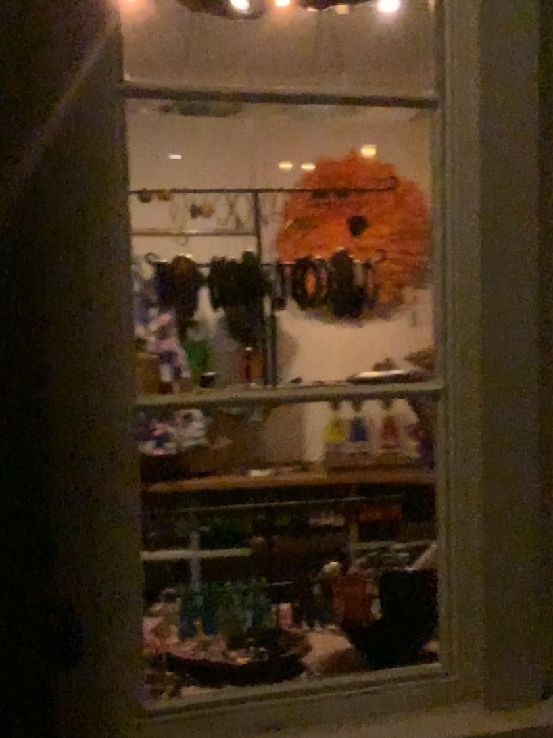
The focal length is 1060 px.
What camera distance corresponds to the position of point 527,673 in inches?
68.6

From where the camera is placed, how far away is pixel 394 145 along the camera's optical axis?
4.67 m

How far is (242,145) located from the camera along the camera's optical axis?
15.3ft

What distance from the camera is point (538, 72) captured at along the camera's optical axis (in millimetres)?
1713

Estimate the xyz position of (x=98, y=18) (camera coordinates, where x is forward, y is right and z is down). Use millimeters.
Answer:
(1540, -254, -504)

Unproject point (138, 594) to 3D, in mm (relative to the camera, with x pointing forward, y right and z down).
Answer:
(1626, -210, 344)

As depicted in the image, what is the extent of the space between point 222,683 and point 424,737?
0.33 m

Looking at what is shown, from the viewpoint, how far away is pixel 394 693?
172 cm

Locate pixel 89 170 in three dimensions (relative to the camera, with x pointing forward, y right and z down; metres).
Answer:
(1.52, -0.27, -0.28)

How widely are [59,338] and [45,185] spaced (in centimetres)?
21

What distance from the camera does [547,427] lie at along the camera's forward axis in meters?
1.76

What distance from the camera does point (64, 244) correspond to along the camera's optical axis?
59.1 inches

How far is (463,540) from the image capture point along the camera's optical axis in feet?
5.76

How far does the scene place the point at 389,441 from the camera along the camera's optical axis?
4.57m
